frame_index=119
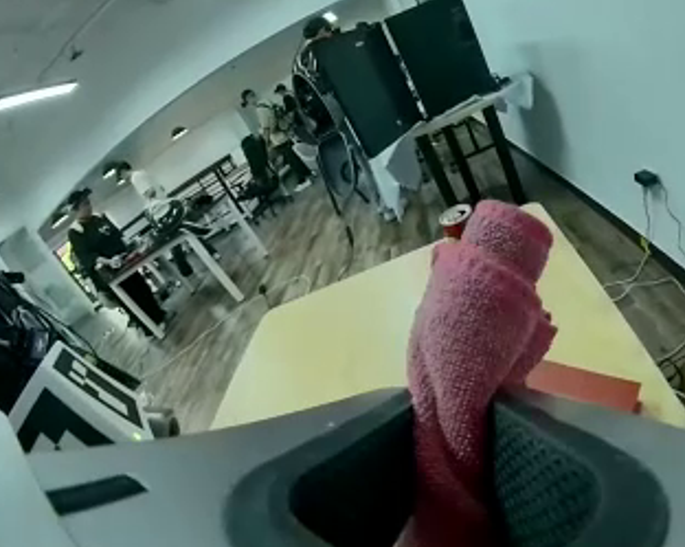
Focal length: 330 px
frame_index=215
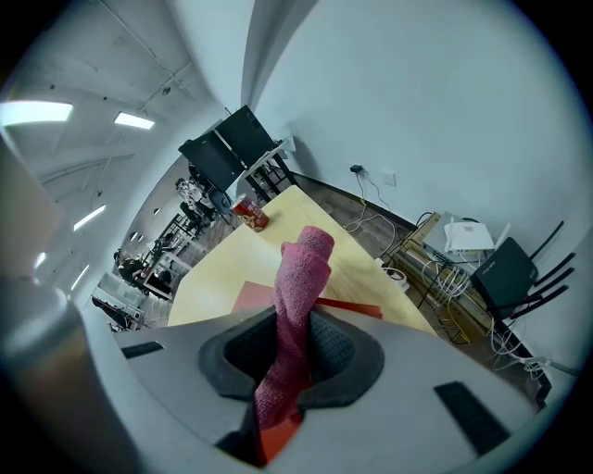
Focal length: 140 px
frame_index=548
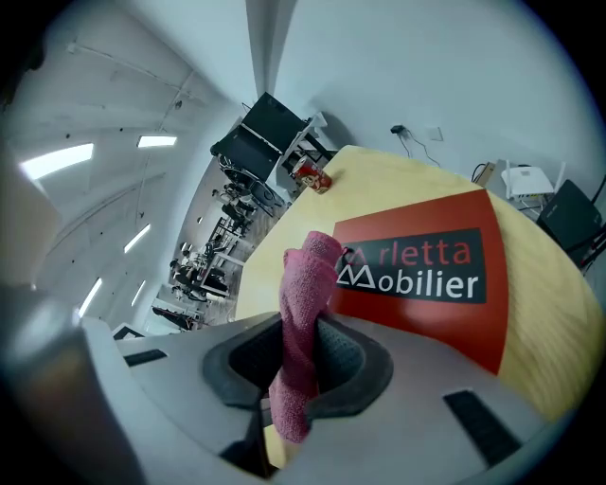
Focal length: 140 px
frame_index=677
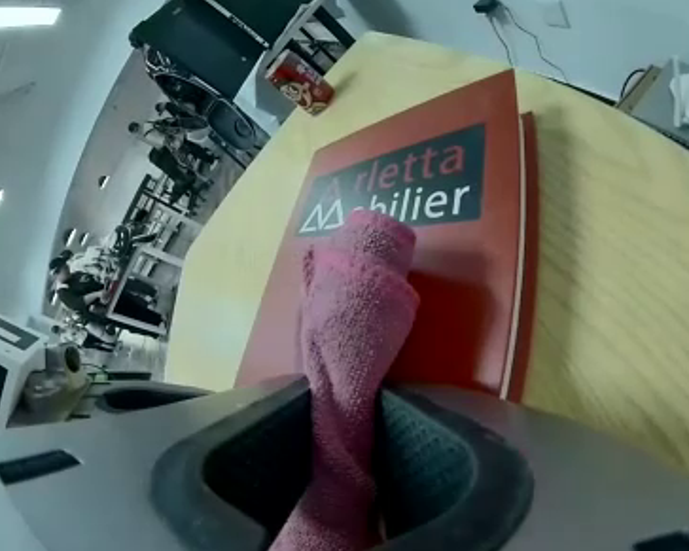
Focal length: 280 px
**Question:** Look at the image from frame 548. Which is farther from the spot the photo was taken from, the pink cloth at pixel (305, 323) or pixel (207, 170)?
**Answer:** pixel (207, 170)

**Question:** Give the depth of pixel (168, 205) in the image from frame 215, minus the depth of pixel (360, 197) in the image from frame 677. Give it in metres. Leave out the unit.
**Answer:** 3.44

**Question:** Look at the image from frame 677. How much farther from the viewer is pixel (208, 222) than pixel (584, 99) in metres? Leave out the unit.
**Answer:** 0.45

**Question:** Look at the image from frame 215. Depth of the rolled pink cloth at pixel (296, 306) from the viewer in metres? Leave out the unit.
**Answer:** 0.09

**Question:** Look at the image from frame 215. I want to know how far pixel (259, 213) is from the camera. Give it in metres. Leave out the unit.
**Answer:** 0.32

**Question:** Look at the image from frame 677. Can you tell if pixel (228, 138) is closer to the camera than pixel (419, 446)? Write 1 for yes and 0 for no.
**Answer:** 0

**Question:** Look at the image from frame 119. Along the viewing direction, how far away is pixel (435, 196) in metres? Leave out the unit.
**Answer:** 2.50

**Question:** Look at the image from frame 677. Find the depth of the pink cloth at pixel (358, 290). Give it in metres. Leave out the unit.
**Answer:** 0.10

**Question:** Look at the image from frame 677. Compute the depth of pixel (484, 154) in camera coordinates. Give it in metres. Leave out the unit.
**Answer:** 0.11

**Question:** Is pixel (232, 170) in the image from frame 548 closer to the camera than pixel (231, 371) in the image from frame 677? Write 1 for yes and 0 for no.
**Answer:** 0

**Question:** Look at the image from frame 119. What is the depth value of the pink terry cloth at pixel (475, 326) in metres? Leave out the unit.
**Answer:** 0.09

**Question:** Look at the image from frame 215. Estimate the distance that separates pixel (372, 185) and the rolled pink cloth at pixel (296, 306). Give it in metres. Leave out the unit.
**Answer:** 1.04

